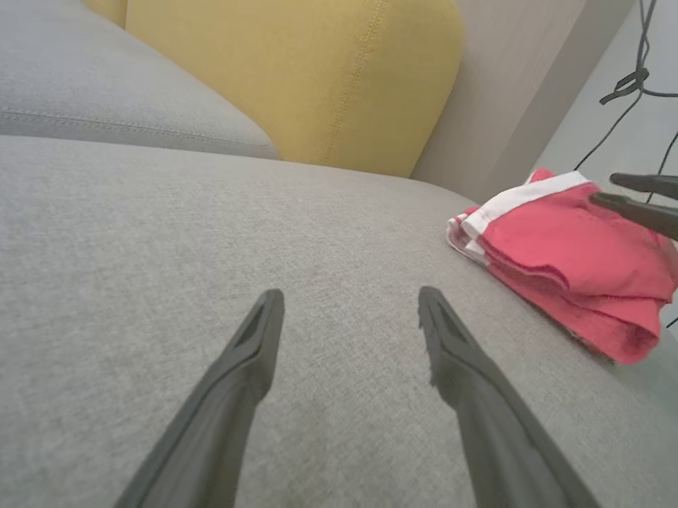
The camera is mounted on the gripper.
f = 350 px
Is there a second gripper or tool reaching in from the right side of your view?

Yes, at the right edge.

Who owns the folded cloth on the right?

I can't tell from the photo who owns it.

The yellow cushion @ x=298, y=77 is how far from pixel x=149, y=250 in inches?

21.4

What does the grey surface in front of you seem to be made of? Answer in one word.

Fabric

